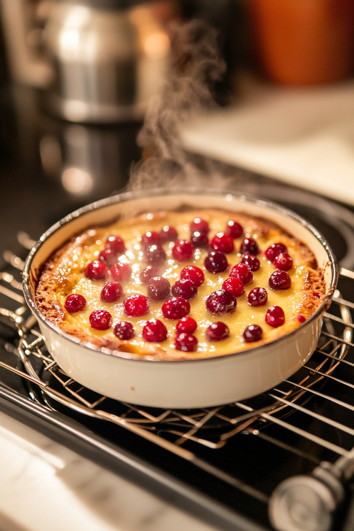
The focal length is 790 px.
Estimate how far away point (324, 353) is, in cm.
50.7
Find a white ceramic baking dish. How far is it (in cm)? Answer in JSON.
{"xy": [178, 373], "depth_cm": 44.3}
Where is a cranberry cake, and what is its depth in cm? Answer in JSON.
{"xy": [180, 285], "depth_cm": 51.4}
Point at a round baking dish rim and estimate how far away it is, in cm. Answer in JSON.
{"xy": [171, 193], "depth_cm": 59.9}
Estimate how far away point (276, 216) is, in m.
0.581
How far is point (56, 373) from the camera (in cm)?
50.8
